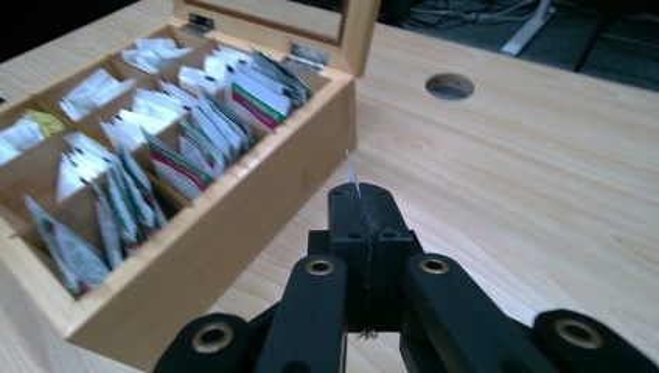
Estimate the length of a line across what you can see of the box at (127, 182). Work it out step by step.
Real size ≈ 25.0 cm
Edges: (27, 293), (275, 20)
Apparent size = √((275 - 27)² + (293 - 20)²) = 369 px
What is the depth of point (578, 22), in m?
1.640
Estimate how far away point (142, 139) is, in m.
0.231
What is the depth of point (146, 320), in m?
0.182
